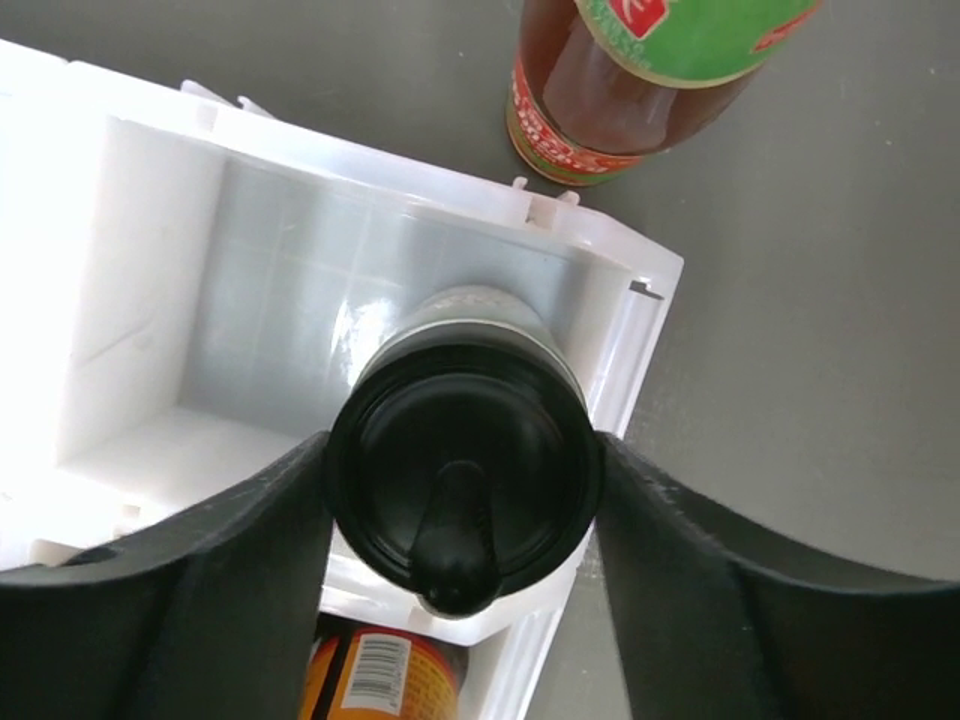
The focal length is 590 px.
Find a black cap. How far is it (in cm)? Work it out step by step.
Location: (465, 468)
Endpoints: (370, 375), (559, 564)
Span in the image = √((559 − 370)² + (564 − 375)²) = 267 px
True span ≈ 5.5 cm
Distance from the camera = focal length × true span / span in the image = 590 × 5.5 / 267 = 12.2 cm
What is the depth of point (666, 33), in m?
0.09
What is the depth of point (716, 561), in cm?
7.4
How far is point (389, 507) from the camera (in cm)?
11.9
